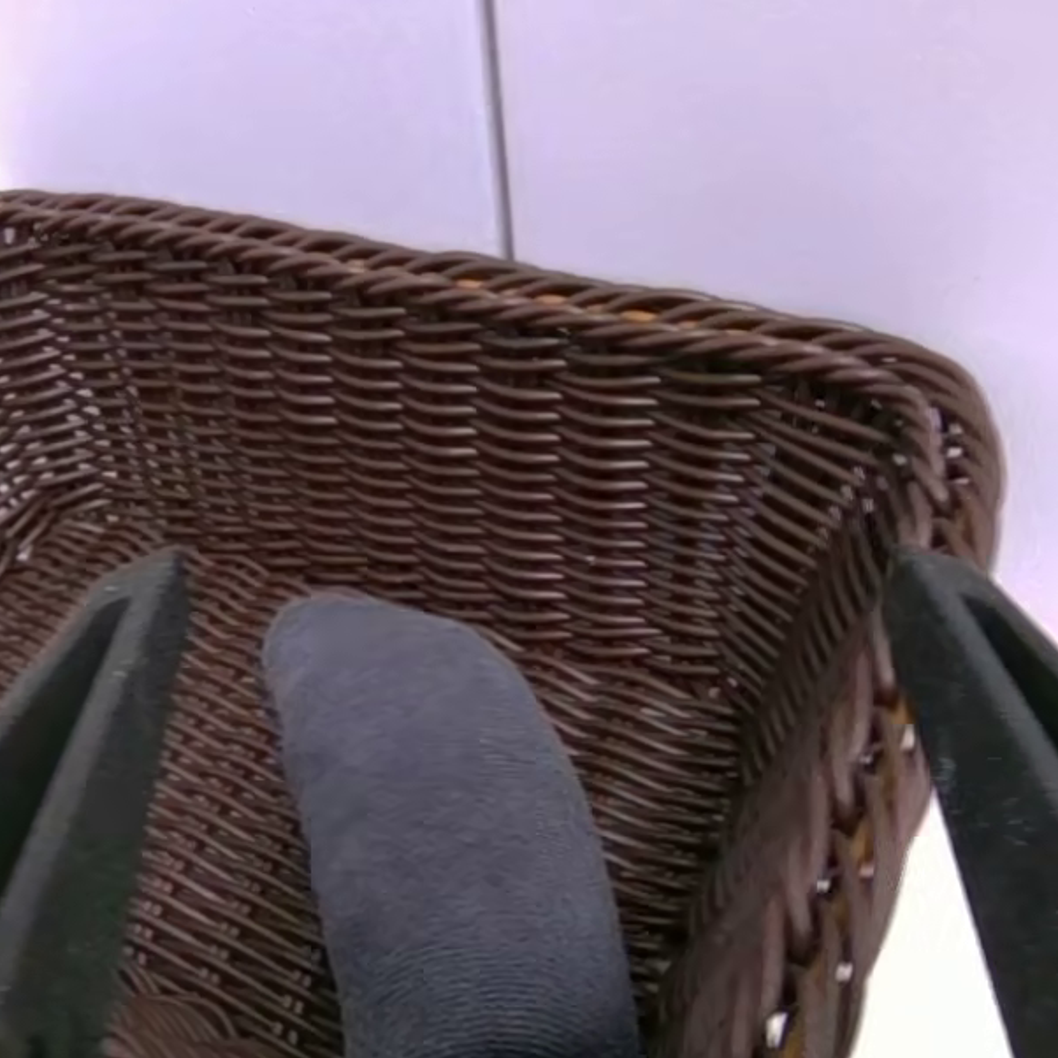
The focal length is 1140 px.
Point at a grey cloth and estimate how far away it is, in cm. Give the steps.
Position in the image: (434, 786)
Opposite edges: (319, 902), (600, 847)
Apparent size = sqrt((600 - 319)^2 + (902 - 847)^2) = 286 px
True size ≈ 5.5 cm
Distance from the camera = focal length * true size / apparent size = 1140 * 5.5 / 286 = 21.9 cm
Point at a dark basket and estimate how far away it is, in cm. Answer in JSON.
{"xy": [76, 382], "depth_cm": 34.6}
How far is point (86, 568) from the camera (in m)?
0.357
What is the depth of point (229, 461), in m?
0.334
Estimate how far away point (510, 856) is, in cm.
21.1
